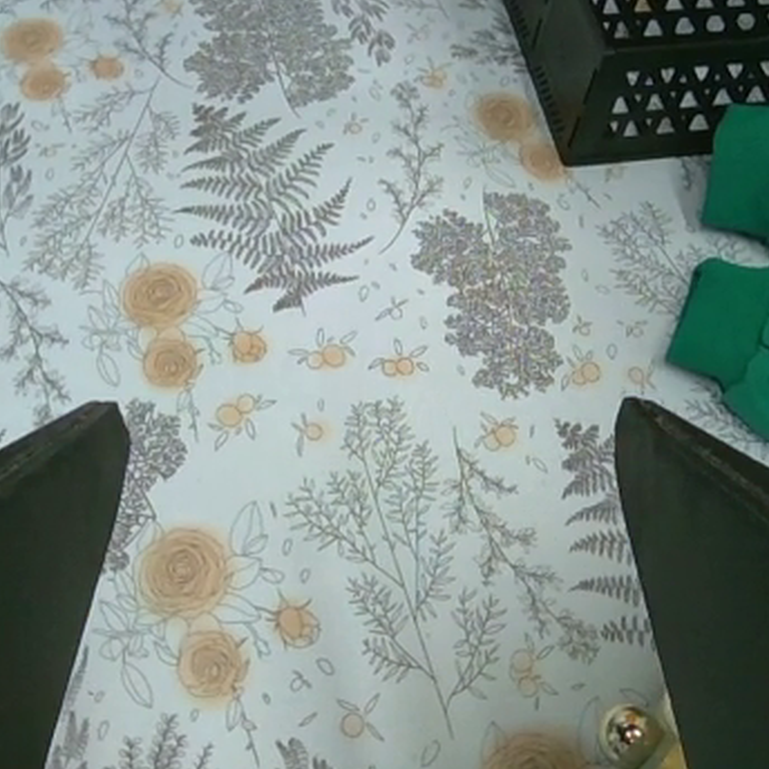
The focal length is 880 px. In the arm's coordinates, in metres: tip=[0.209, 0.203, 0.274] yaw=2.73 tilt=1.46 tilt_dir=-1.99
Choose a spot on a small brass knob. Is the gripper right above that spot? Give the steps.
Small brass knob: pixel (631, 734)
Where the gripper would land: (328, 697)
Offset right in the picture: about 0.104 m
Offset up in the picture: about -0.021 m
Picture right, in the arm's axes = (cos(yaw), sin(yaw)) = (cos(2.73), sin(2.73)) = (-0.916, 0.400)
Picture up, in the arm's axes = (-sin(yaw), cos(yaw)) = (-0.400, -0.916)
Move = offset right * picture right + offset up * picture up = 0.104 * (-0.916, 0.400) + (-0.021) * (-0.400, -0.916) = (-0.087, 0.061) m
New position = tip + move = (0.209, 0.203) + (-0.087, 0.061) = (0.122, 0.264) m
Distance to move = sqrt((-0.087)^2 + 0.061^2) = 0.106 m
Lined up (within 0.02 m)? 0.106 >= 0.02, so no
